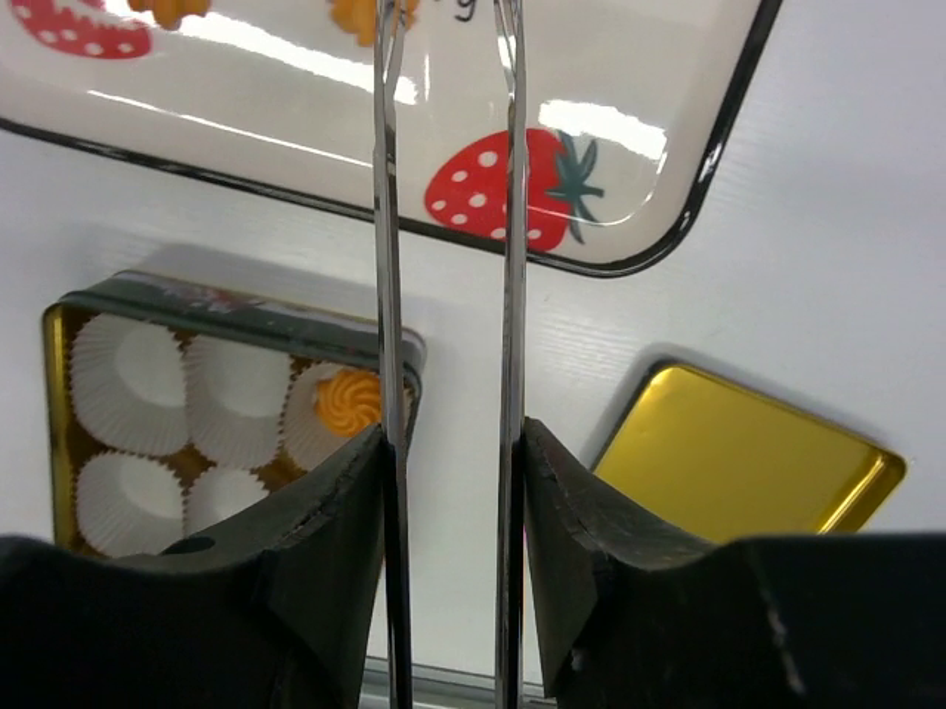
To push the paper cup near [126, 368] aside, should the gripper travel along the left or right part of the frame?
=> left
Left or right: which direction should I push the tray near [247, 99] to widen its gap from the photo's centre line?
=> left
